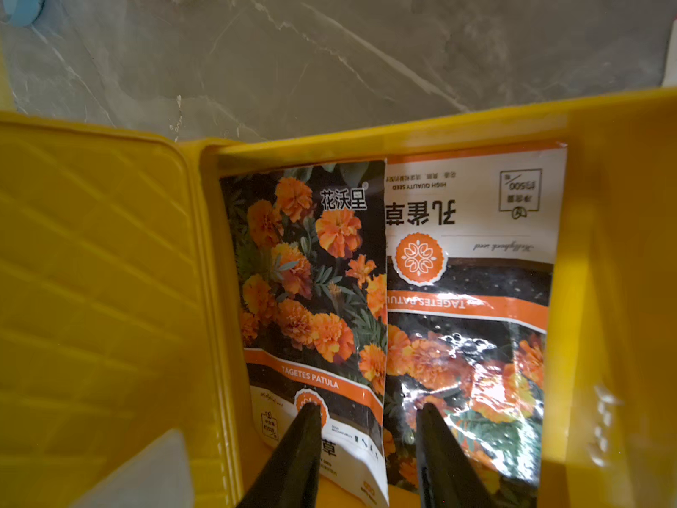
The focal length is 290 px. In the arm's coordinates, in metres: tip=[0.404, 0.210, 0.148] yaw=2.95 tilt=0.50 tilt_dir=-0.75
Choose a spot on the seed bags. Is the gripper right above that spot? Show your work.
Seed bags: at (313, 286)
Where the gripper would land: (410, 340)
Error right in the image ~ -0.049 m
Error up in the image ~ 0.023 m
Image right, in the arm's axes = (cos(yaw), sin(yaw)) = (cos(2.95), sin(2.95)) = (-0.982, 0.190)
Image up, in the arm's axes = (-sin(yaw), cos(yaw)) = (-0.190, -0.982)
Move = error right * image right + error up * image up = -0.049 * (-0.982, 0.190) + 0.023 * (-0.190, -0.982) = (0.044, -0.032) m
Target = tip + move = (0.404, 0.210) + (0.044, -0.032) = (0.448, 0.178) m
Distance to move = sqrt(0.044**2 + (-0.032)**2) = 0.054 m
Lined up (within 0.02 m)? 0.054 >= 0.02, so no
